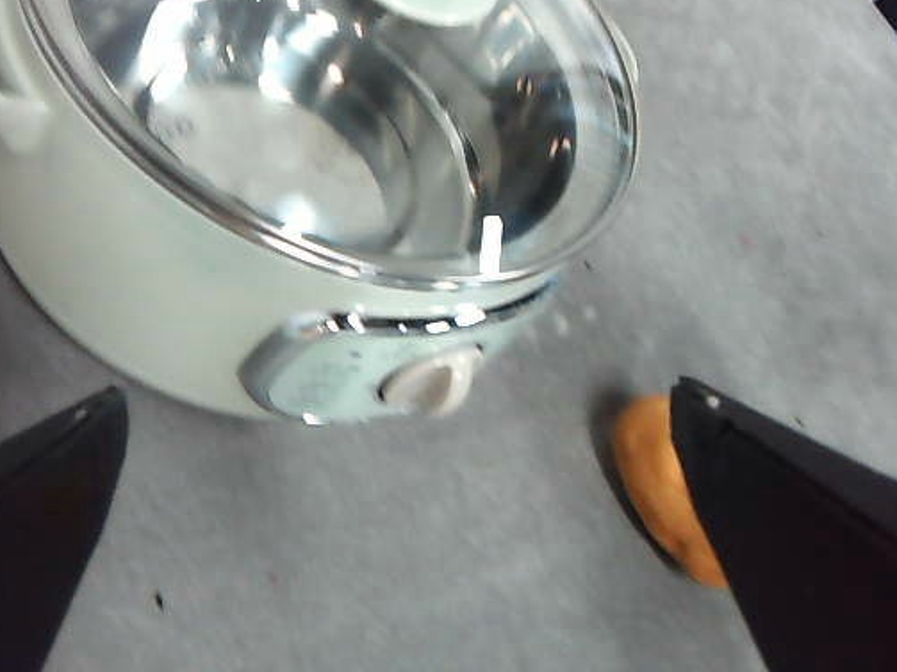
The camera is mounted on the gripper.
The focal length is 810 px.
**Question:** What lateral offset separates the orange-brown potato from the gripper's fingertips? No need to be exact.
**Answer:** 0.12 m to the right

**Question:** In order to align with the lid, should the arm translate left or right?
**Answer:** Left

**Question:** Along the approach direction, how far is the orange-brown potato past the fingertips? No need to be exact.
**Answer:** 0.22 m

**Question:** Would the gripper have to move left or right to meet the pot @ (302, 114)?
**Answer:** Left

**Question:** What's the depth of the pot in this frame? No need to be exact.
**Answer:** 0.42 m

**Question:** After going 0.1 m forward, am I still short of the lid? Return a boolean.
**Answer:** True

